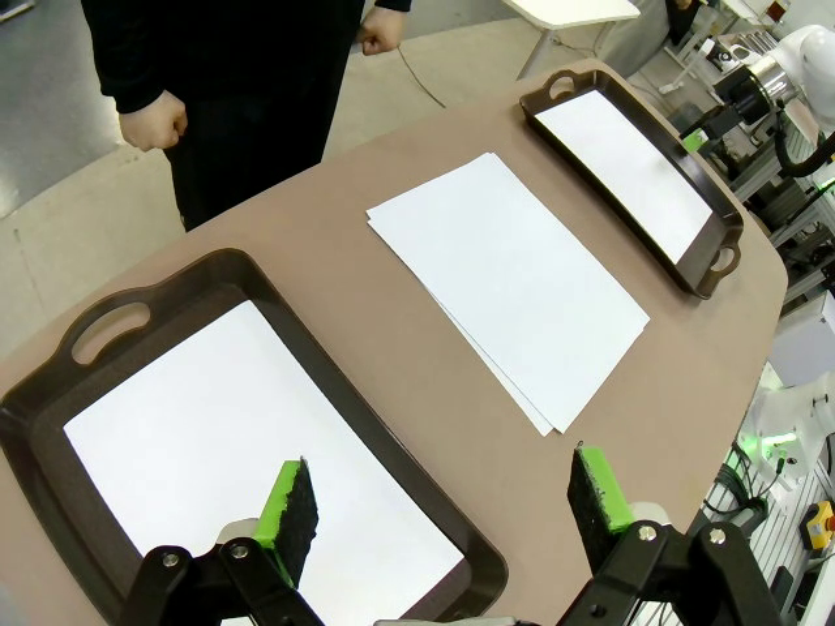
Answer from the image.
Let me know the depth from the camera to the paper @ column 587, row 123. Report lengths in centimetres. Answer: 67.1
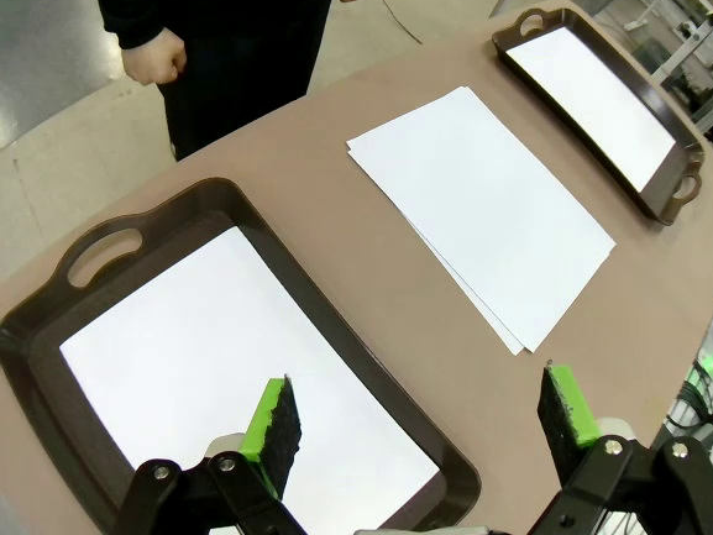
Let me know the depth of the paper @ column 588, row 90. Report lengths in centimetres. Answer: 66.1
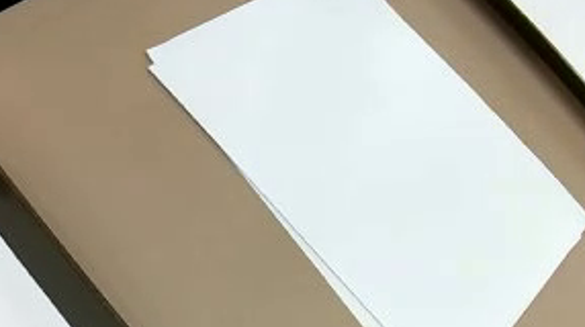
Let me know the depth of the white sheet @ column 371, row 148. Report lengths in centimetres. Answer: 51.0
